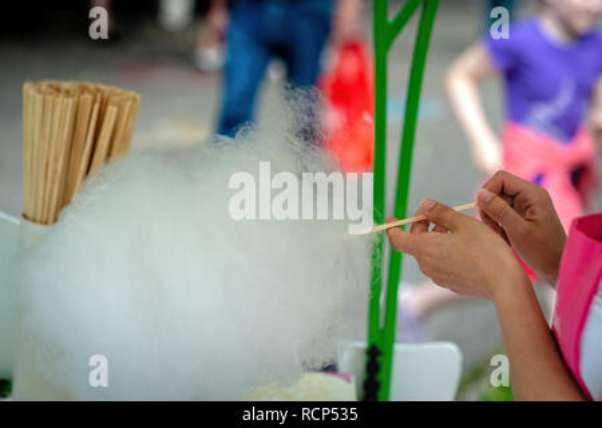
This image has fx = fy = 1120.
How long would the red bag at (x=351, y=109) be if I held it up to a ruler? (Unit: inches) Maybe 13.5 inches.
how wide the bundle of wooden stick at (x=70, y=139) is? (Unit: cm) Just about 12.7 centimetres.
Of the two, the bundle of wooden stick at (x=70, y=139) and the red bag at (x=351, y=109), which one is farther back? The red bag is more distant.
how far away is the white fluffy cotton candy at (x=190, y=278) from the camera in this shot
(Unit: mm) 1306 millimetres, roughly.
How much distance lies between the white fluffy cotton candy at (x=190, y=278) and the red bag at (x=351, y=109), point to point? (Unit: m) My estimate is 1.689 metres.
